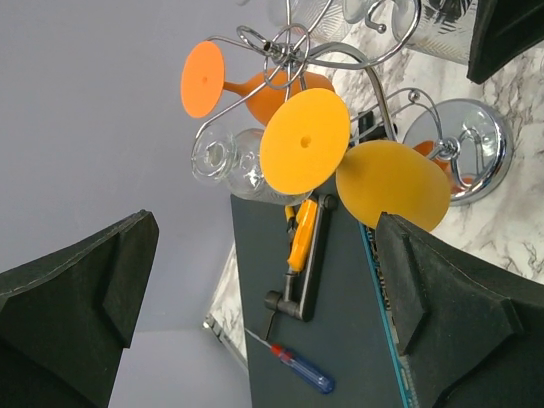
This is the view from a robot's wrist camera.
Q: Would a move to the left bring the gripper in line with the dark board near (360,327)? Yes or no?
A: no
Q: What's the sideways correction so the jaws line up with the rack near (470,142)?
A: right: 9.9 inches
Q: How far ahead along the tool axis is the rack near (470,142) from the TCP?
A: 10.9 inches
